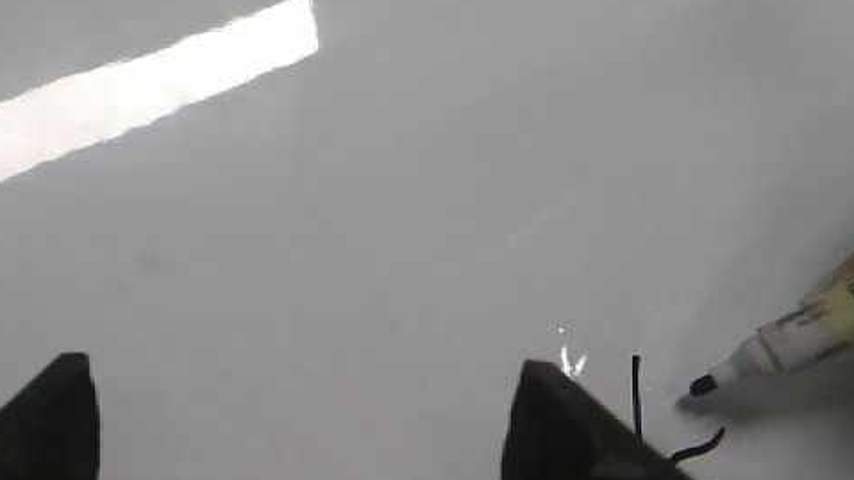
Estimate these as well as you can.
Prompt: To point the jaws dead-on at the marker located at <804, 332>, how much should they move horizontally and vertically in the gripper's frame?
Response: Right 15.1 centimetres, down 6.6 centimetres

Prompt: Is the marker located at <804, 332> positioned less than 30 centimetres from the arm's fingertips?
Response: Yes

